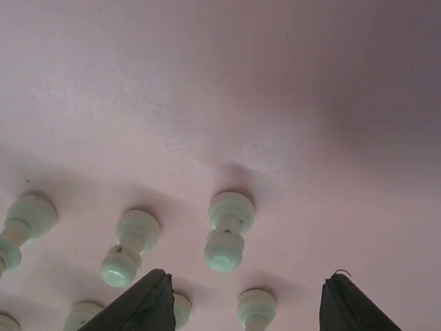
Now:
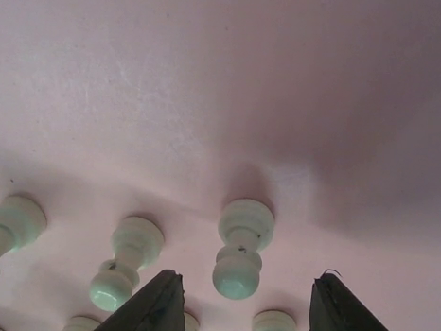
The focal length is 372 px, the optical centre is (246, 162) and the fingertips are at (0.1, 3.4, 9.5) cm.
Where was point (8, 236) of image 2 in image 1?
[26, 228]
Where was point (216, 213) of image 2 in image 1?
[205, 203]
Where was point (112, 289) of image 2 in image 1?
[120, 268]
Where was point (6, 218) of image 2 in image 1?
[23, 213]
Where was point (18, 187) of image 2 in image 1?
[33, 186]
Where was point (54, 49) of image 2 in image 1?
[69, 69]
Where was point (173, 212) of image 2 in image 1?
[169, 204]
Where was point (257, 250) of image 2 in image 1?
[240, 233]
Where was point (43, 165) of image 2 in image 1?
[55, 166]
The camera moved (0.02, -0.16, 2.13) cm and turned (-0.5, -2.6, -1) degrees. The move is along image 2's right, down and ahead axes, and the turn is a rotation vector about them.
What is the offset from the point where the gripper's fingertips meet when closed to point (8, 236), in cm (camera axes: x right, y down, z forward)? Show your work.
In image 1: (26, 228)
Lens distortion: small
With the camera's turn undone = (26, 228) rotated by (0.5, 2.6, 1) degrees = (47, 219)
Parallax in x = 47 - 8 = 39 px
Pixels from centre = 47 - 246 = -199 px
Depth = (focal length · move right - pixels from centre · move ahead) / parallax = (372 · 0.02 - (-199) · 2.13) / 39 = (7.44 - (-423.87)) / 39 = 431.31 / 39 = 11.1 cm
Right of the camera = (x - centre x) · depth / focal length = (8 - 246) · 11.1 / 372 = -7.1 cm
Down from the camera = (y - centre y) · depth / focal length = (236 - 162) · 11.1 / 372 = 2.2 cm
Offset = (right, down, depth) - fingertips = (-7.1, 2.2, 11.1) - (0.1, 3.4, 9.5) = (-7.2, -1.2, 1.6) cm
Between the fingers? no
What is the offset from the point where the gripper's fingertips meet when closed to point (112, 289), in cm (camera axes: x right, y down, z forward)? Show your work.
In image 1: (120, 268)
Lens distortion: small
With the camera's turn undone = (120, 268) rotated by (0.5, 2.6, 1) degrees = (137, 261)
Parallax in y = 261 - 289 = -28 px
Pixels from centre = 261 - 162 = 99 px
Depth = (focal length · move down - pixels from centre · move ahead) / parallax = (372 · (-0.16) - 99 · 2.13) / (-28) = (-59.52 - 210.87) / (-28) = -270.39 / (-28) = 9.7 cm
Right of the camera = (x - centre x) · depth / focal length = (112 - 246) · 9.7 / 372 = -3.5 cm
Down from the camera = (y - centre y) · depth / focal length = (289 - 162) · 9.7 / 372 = 3.3 cm
Offset = (right, down, depth) - fingertips = (-3.5, 3.3, 9.7) - (0.1, 3.4, 9.5) = (-3.6, -0.1, 0.2) cm
Between the fingers? maybe
